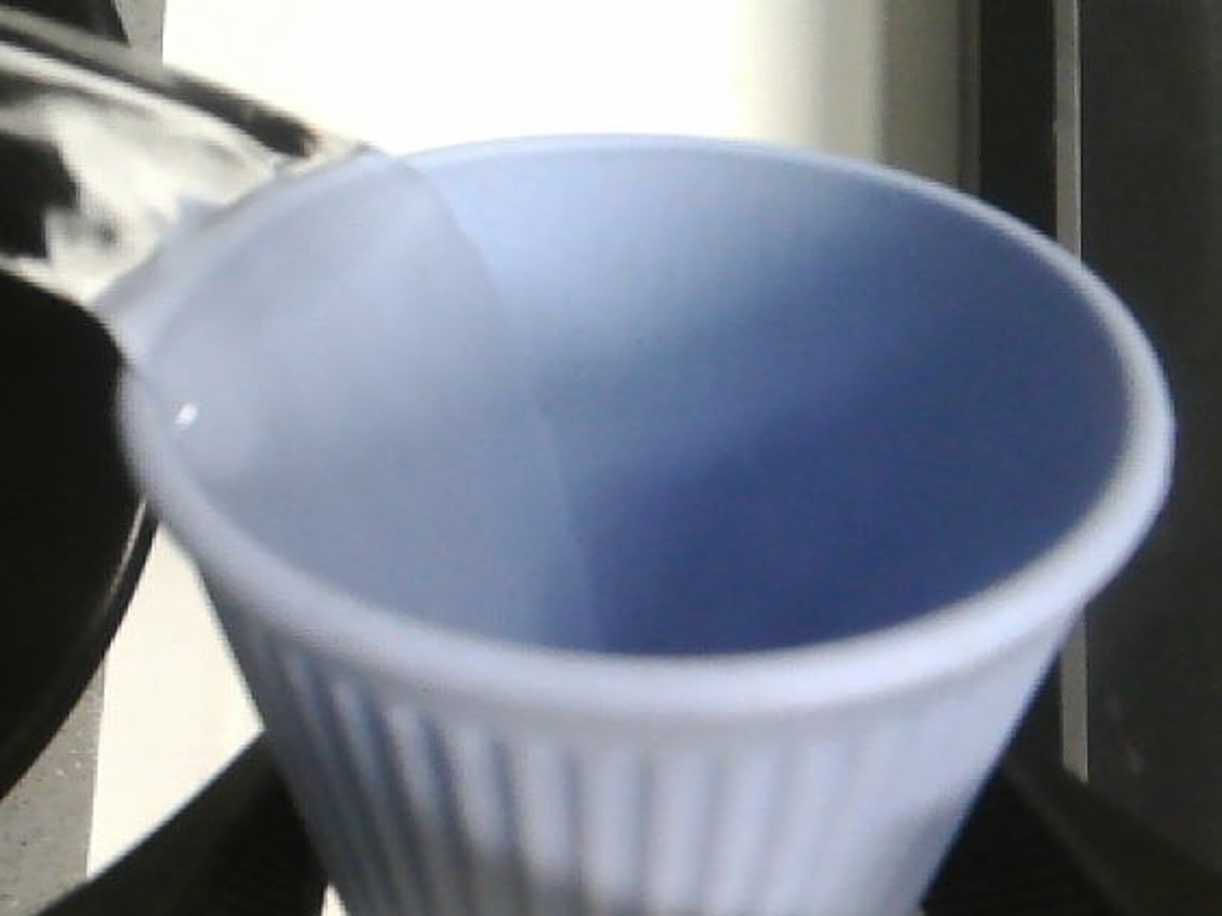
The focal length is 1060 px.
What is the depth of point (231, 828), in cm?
9.2
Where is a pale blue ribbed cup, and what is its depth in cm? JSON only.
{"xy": [634, 760], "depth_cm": 6.8}
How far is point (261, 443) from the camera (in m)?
0.101
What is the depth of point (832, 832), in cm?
7.5
